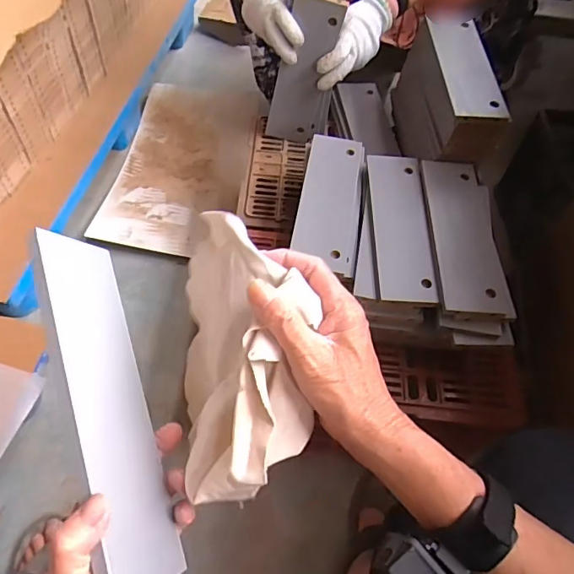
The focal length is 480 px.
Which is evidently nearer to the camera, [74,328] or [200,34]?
[74,328]

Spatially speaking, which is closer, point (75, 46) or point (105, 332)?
point (105, 332)

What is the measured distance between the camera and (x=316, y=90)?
2.643 ft

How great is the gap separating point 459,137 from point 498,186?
51.2 centimetres

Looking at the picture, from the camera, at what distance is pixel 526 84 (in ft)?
3.977

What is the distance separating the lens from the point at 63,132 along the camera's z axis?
3.355ft

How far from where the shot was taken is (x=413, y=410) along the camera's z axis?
2.202ft

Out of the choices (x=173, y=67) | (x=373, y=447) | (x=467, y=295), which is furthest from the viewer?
(x=173, y=67)

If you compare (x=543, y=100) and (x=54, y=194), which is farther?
(x=543, y=100)

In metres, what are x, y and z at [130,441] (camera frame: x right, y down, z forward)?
(-0.118, 0.117, 0.364)

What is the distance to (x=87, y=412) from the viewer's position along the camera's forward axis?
0.334 m

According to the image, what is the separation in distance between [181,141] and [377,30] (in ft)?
1.943

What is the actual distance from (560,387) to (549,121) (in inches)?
21.82

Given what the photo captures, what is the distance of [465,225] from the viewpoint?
0.680m

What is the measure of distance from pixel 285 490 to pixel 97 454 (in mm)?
514

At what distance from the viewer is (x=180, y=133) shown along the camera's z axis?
120.8 cm

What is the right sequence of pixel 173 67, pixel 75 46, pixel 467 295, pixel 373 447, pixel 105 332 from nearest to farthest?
pixel 373 447, pixel 105 332, pixel 467 295, pixel 75 46, pixel 173 67

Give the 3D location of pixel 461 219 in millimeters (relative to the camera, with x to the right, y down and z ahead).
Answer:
(248, -95, 684)

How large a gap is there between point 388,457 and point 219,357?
0.152 metres

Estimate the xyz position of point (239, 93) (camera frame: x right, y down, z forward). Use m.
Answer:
(-0.122, -0.497, 1.233)

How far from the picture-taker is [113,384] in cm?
36.9

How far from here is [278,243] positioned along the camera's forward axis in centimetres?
79.9

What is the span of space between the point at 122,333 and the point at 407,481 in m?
0.251
